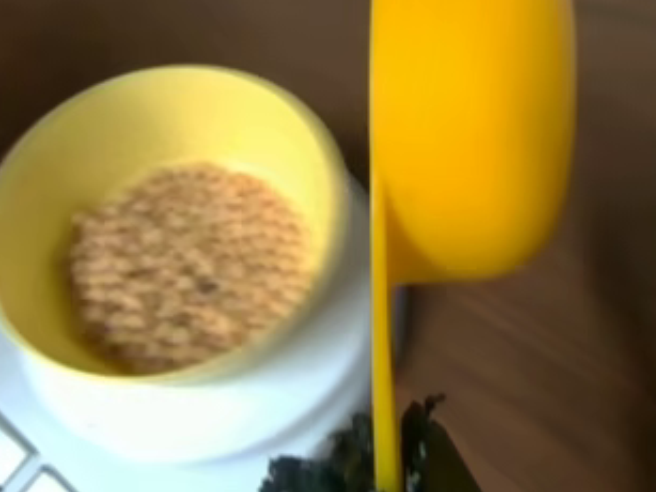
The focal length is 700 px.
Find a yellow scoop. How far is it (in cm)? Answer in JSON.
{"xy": [471, 39], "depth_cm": 10.0}
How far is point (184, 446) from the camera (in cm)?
24.1
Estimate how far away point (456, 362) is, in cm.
28.9
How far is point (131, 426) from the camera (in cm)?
24.1
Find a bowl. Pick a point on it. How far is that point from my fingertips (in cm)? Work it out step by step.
Where the fingertips would meet: at (370, 490), depth ≈ 9.5 cm
Bowl: at (172, 114), depth ≈ 26.6 cm
Ahead = object depth - fingertip depth = 26.6 - 9.5 = 17.1 cm
Right of the fingertips ≈ -7.6 cm
Down from the fingertips ≈ -8.1 cm
Total distance = √(ahead² + right² + down²) = √(17.1² + (-7.6)² + (-8.1)²) = 20.4 cm
